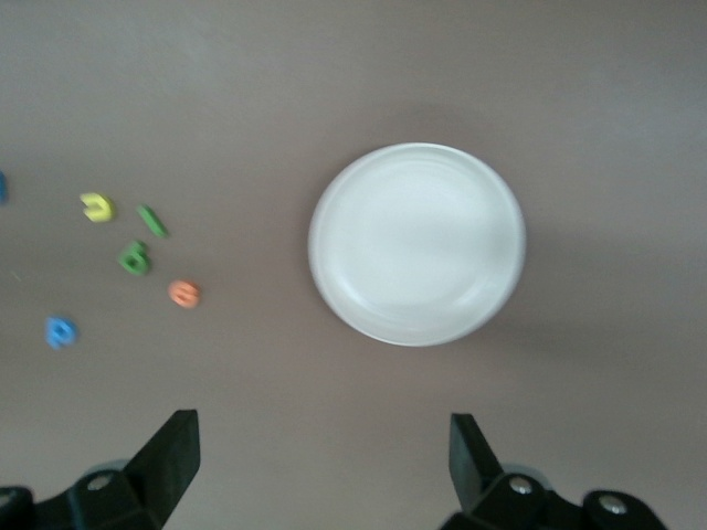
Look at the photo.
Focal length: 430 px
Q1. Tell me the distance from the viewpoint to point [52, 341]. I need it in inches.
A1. about 18.5 in

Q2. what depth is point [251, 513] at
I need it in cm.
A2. about 53.1 cm

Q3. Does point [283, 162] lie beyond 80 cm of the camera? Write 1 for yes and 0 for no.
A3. 0

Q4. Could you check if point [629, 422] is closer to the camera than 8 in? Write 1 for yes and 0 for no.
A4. 0

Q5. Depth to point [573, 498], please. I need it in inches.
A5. about 19.6 in

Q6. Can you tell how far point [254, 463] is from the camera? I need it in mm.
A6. about 511 mm

